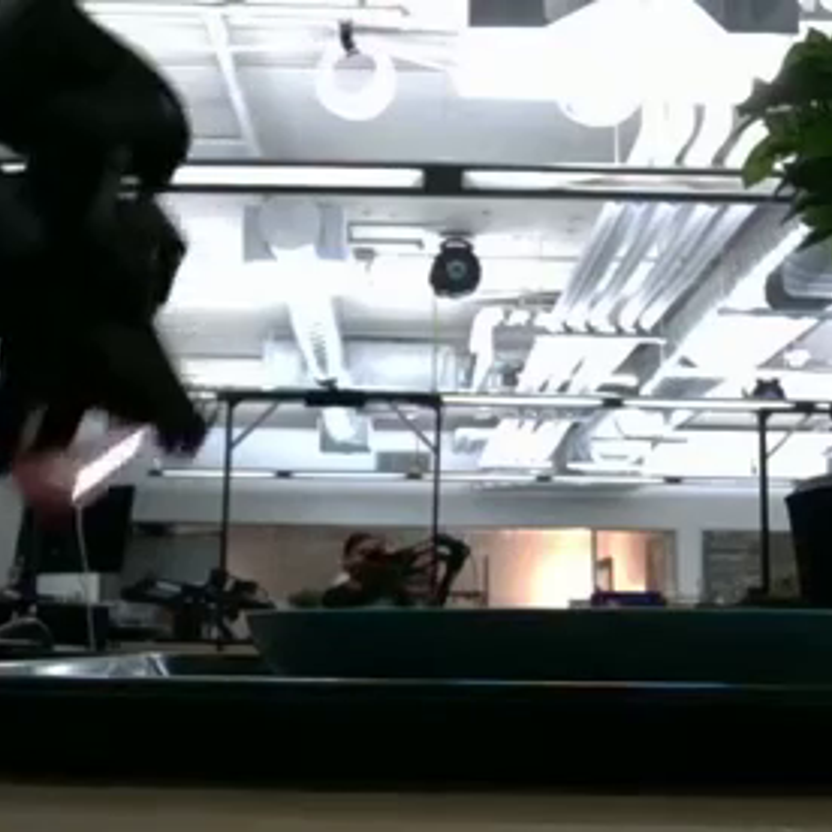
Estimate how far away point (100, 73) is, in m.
0.46
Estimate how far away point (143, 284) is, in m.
0.44
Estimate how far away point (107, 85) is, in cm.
47.1
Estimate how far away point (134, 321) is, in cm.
43.6
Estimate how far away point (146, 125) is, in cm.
39.2
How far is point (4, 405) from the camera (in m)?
0.47
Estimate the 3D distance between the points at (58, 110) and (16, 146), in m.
0.03
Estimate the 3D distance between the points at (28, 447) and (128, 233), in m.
0.12
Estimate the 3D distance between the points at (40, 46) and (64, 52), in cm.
1.0
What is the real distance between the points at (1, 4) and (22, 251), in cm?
13.8
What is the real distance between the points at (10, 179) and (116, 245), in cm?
5.6
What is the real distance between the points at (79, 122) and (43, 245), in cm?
6.6
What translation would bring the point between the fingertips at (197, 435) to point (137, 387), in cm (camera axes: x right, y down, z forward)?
-2.2, -1.9, -1.7
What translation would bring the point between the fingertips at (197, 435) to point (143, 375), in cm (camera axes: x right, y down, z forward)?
-2.0, -2.4, -1.5
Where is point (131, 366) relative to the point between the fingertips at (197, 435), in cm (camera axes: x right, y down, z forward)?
-2.4, -2.7, -1.9
